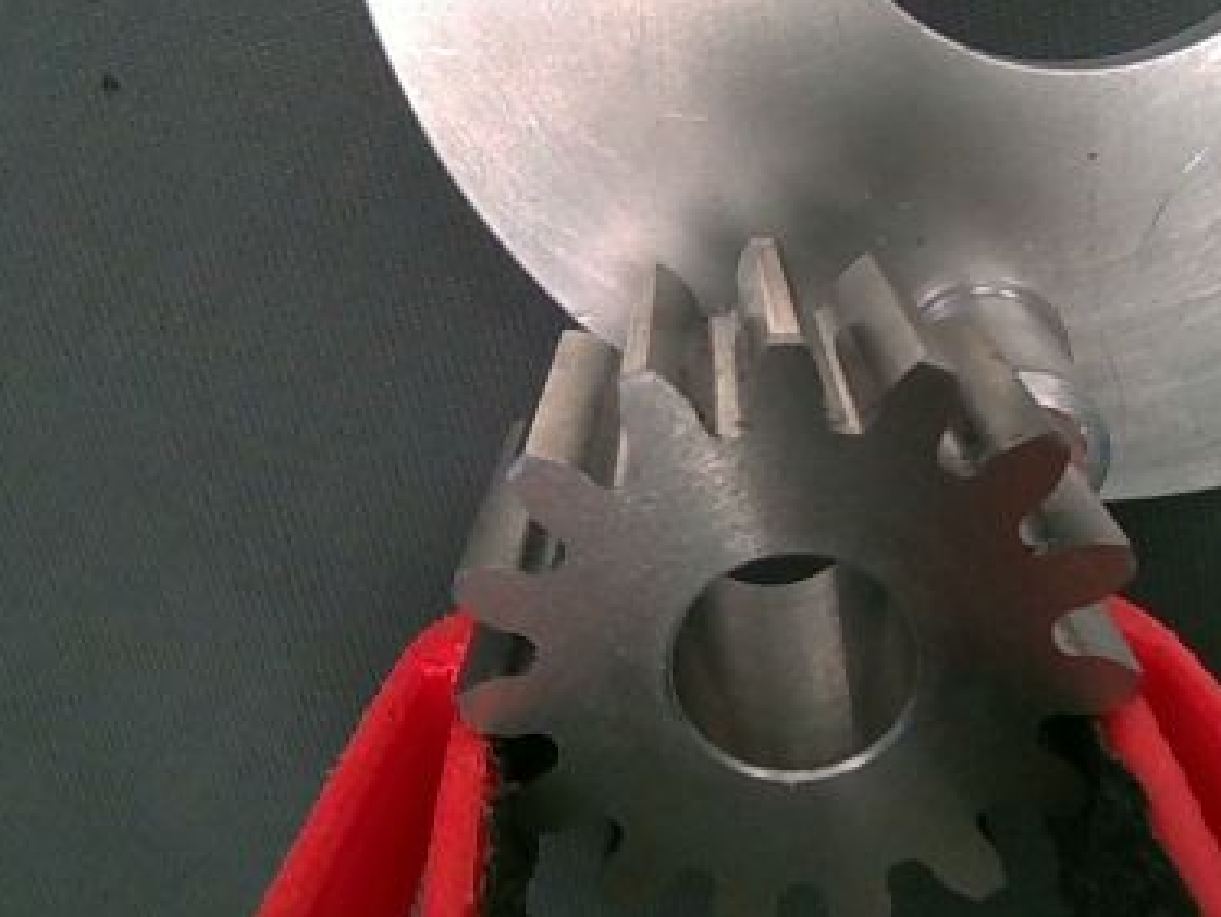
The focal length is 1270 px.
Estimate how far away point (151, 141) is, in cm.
13.5
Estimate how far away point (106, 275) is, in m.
0.140
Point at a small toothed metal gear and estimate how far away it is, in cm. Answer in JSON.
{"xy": [726, 530], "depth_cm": 7.2}
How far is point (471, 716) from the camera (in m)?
0.075
